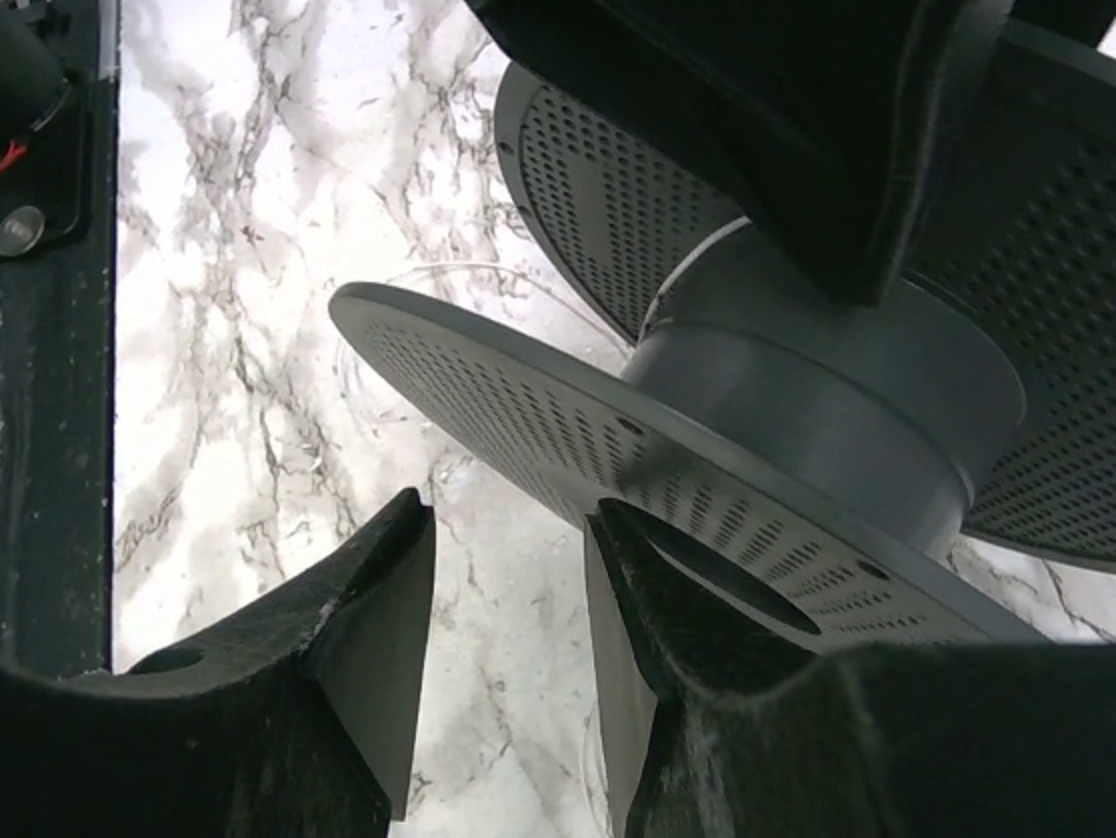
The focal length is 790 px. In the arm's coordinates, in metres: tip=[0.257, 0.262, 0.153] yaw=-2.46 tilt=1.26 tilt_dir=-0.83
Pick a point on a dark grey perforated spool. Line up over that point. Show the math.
Dark grey perforated spool: pixel (563, 429)
Spot straight below the gripper: (609, 617)
Error right in the image ≈ 0.017 m (as if seen from straight overhead; perspective puts the point's pixel left of the landing spot)
Error up in the image ≈ 0.005 m
Image right, in the arm's axes = (cos(yaw), sin(yaw)) = (cos(-2.46), sin(-2.46)) = (-0.777, -0.630)
Image up, in the arm's axes = (-sin(yaw), cos(yaw)) = (0.630, -0.777)
Move = error right × image right + error up × image up = 0.017 × (-0.777, -0.630) + 0.005 × (0.630, -0.777) = (-0.010, -0.015) m
Target = tip + move = (0.257, 0.262) + (-0.010, -0.015) = (0.247, 0.247) m
Length of the move = √((-0.010)² + (-0.015)²) = 0.018 m
Lined up before moving (within 0.02 m)? 0.018 < 0.02, so yes
